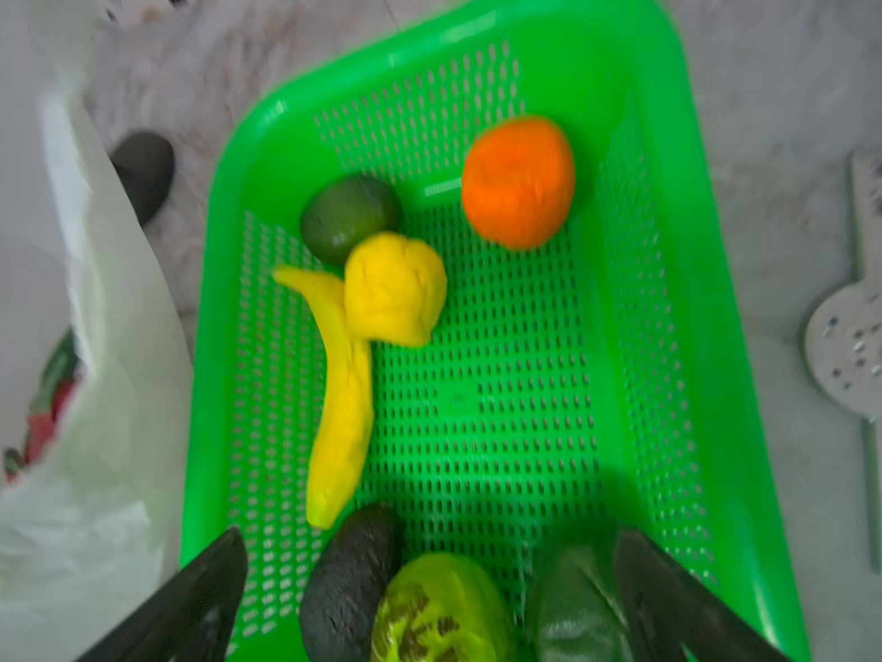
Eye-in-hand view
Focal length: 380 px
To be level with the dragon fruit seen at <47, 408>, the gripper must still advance 6.4 inches.
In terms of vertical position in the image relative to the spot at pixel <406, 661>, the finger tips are further up.
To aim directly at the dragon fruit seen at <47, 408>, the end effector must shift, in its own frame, down.
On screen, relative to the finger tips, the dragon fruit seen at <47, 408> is higher.
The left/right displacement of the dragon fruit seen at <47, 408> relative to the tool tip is 11.4 inches to the left.
